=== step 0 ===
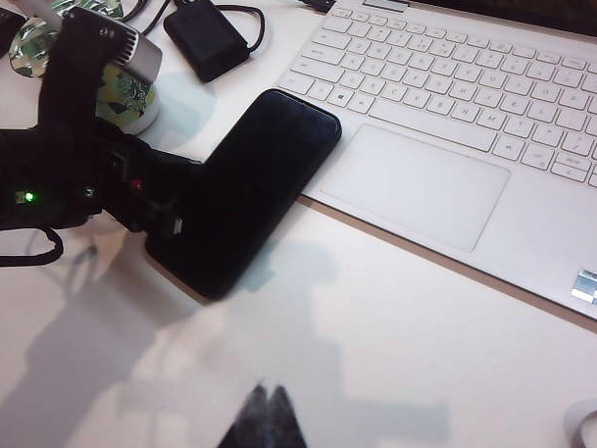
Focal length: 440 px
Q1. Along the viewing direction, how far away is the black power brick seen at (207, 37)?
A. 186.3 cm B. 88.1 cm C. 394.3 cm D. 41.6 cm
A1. D

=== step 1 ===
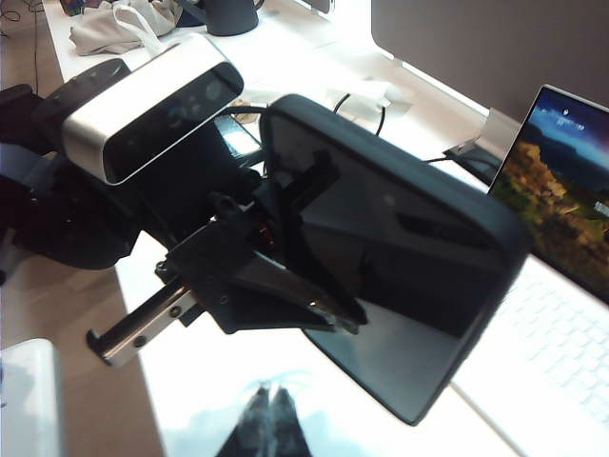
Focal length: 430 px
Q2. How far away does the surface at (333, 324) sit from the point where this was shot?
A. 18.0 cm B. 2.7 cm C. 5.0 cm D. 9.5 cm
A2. A

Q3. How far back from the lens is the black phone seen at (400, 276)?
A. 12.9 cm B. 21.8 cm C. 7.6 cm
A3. A

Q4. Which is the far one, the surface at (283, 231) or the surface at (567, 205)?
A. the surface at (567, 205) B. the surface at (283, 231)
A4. A

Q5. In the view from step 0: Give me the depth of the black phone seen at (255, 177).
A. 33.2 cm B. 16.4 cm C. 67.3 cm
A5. A

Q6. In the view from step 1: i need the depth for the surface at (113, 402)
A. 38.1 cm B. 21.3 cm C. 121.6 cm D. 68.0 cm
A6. C

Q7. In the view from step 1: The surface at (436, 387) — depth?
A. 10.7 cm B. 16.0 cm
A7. B

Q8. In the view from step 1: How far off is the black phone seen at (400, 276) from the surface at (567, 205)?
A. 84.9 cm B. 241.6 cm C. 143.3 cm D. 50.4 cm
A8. D

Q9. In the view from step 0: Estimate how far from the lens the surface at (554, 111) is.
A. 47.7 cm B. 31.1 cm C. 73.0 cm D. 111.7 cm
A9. B

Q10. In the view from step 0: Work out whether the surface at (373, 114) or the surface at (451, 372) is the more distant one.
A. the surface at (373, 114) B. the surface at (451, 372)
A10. A

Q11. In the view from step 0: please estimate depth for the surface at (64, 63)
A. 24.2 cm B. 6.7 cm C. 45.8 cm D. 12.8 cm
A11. A

